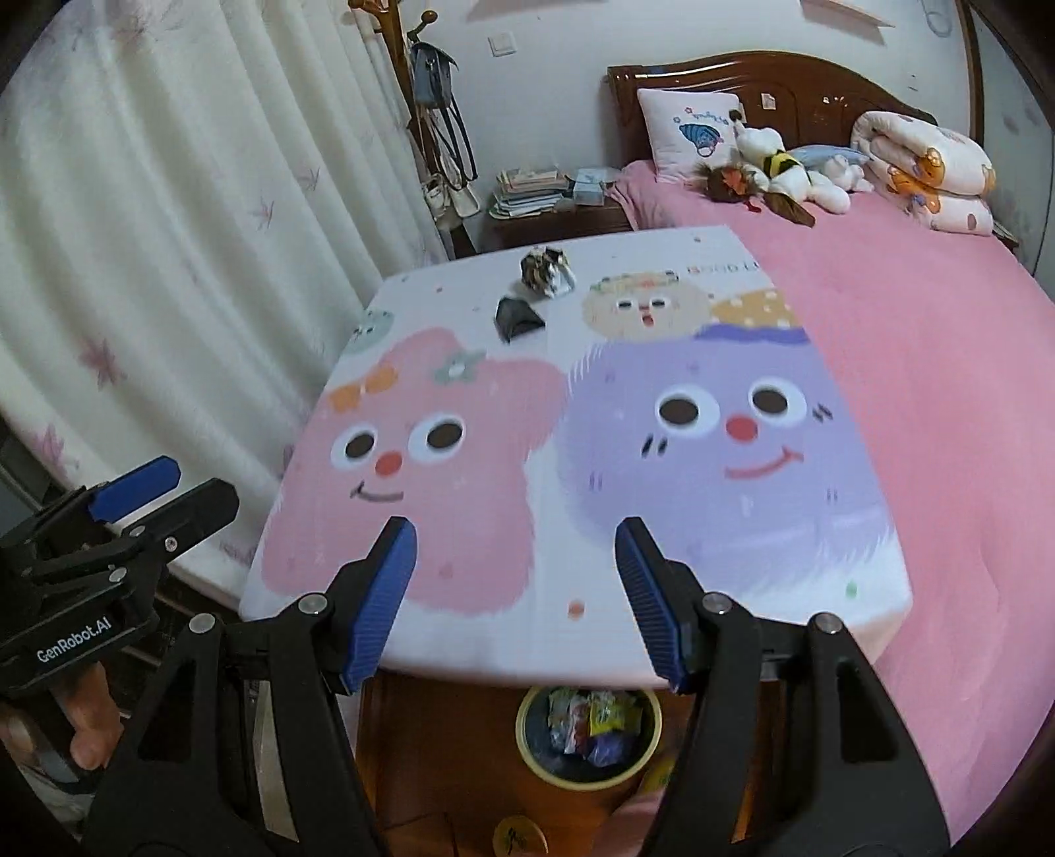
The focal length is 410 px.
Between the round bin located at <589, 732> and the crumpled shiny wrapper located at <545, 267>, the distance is 0.866 m.
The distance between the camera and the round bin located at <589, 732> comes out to 0.627 m.
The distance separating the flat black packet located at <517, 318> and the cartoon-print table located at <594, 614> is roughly 0.396 m.
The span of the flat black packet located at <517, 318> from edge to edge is 0.058 m.
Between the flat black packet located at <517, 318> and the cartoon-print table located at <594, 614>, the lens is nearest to the cartoon-print table.
